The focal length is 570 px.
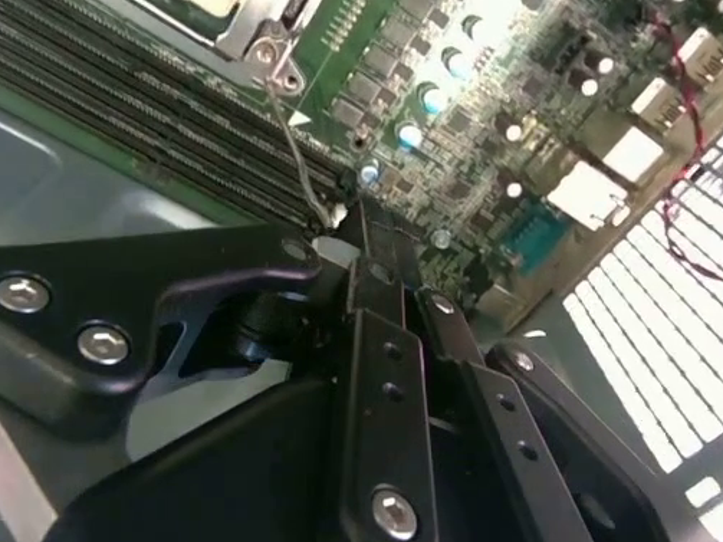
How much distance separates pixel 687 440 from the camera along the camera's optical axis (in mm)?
141

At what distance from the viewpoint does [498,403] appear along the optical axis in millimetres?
92

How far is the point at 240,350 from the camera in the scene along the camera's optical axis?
0.106 metres

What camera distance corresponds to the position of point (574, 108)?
0.206m

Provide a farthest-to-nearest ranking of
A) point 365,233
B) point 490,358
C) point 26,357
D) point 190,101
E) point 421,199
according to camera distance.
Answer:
point 421,199 > point 190,101 > point 365,233 > point 490,358 > point 26,357

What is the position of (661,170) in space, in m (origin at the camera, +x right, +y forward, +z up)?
(0.098, 0.190, 0.033)

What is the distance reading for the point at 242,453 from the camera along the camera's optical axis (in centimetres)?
6.9

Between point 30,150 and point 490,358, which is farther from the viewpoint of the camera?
point 30,150

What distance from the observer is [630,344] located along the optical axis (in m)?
0.170

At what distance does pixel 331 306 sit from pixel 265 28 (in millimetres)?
117

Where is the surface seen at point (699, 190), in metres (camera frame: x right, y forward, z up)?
(0.101, 0.174, 0.024)

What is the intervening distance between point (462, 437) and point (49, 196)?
0.551ft

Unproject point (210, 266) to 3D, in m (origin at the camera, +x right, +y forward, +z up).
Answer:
(-0.025, 0.093, 0.001)

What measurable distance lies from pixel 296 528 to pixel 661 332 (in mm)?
135

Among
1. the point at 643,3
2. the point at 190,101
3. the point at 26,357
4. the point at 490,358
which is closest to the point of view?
the point at 26,357

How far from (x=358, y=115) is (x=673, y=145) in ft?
0.342

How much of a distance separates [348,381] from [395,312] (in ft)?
0.101

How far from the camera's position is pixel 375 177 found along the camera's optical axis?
0.209 meters

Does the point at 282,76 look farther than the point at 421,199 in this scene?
No

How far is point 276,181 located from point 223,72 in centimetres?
4.3

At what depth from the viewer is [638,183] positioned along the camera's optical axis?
0.629 ft

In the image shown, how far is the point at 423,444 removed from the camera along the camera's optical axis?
0.248 feet

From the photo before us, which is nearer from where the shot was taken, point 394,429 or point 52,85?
point 394,429
